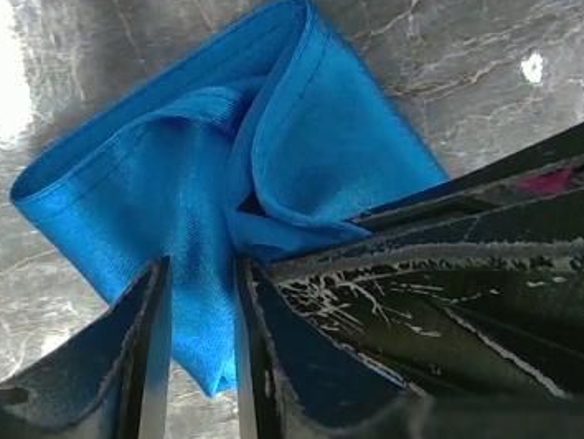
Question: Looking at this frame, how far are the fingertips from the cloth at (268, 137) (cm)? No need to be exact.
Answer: 4 centimetres

